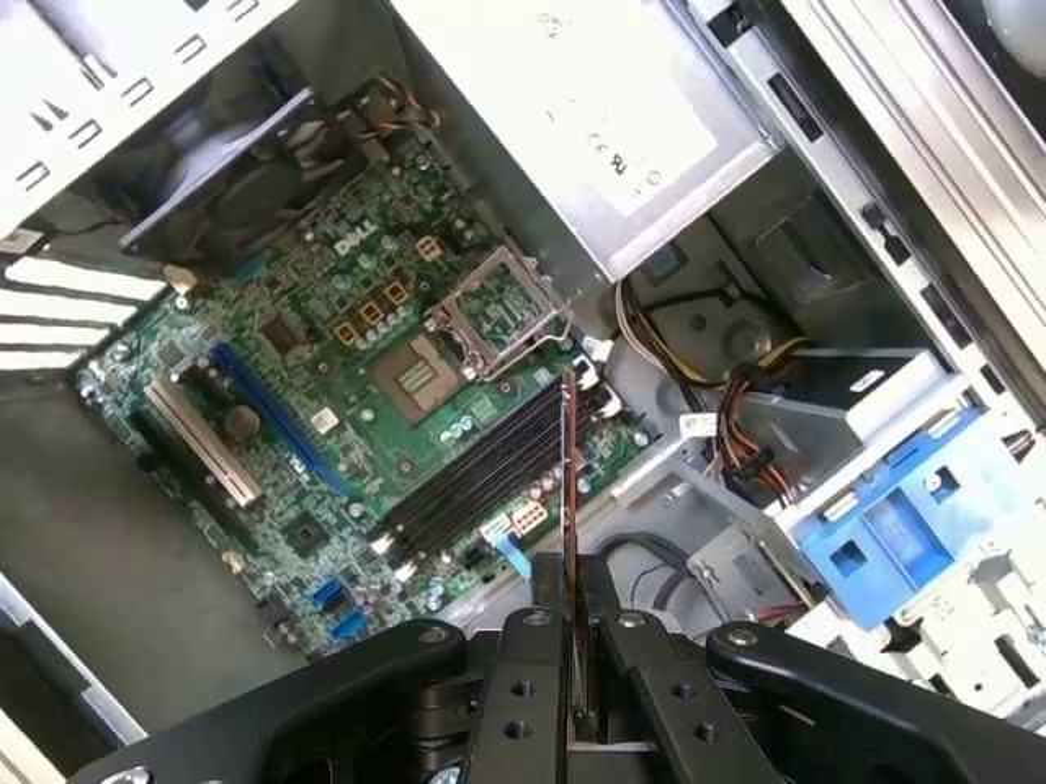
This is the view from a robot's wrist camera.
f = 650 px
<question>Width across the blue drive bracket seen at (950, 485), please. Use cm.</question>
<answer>4.4cm</answer>
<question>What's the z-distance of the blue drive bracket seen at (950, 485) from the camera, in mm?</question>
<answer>236mm</answer>
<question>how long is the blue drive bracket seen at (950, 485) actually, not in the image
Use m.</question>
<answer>0.082m</answer>
